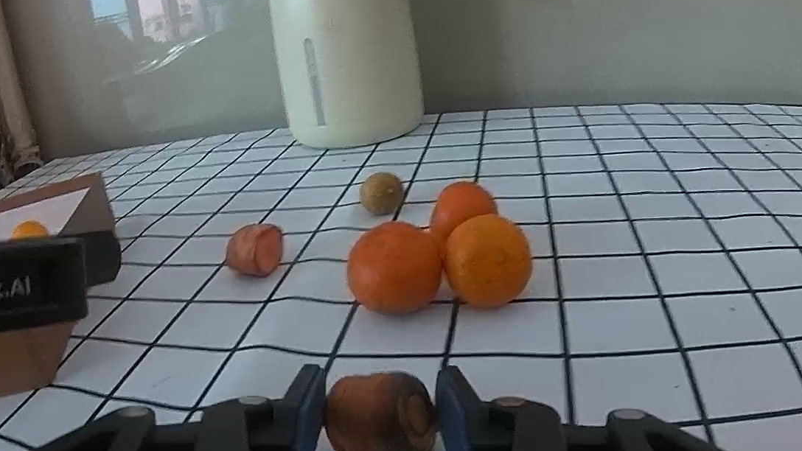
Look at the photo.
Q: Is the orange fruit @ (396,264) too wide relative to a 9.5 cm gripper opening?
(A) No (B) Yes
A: A
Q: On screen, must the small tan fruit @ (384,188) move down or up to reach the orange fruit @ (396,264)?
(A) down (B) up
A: A
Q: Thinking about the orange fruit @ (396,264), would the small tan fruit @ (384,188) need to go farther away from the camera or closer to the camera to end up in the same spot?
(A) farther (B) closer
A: B
